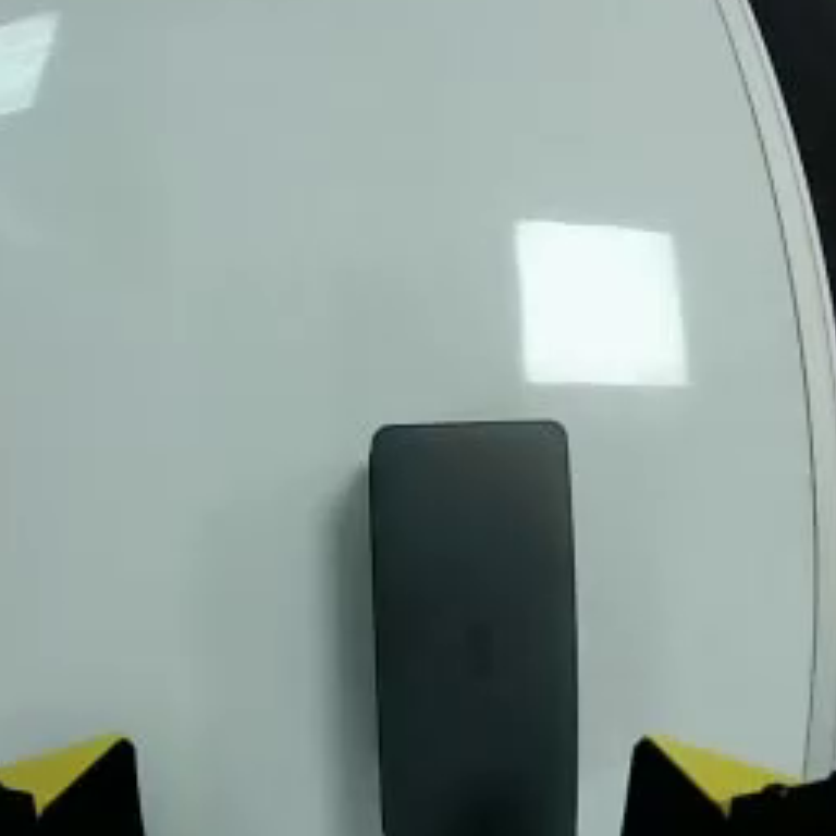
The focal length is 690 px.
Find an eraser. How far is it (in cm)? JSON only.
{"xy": [475, 648], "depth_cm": 15.3}
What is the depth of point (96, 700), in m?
0.192
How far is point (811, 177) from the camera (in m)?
0.204
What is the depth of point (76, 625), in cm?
19.4
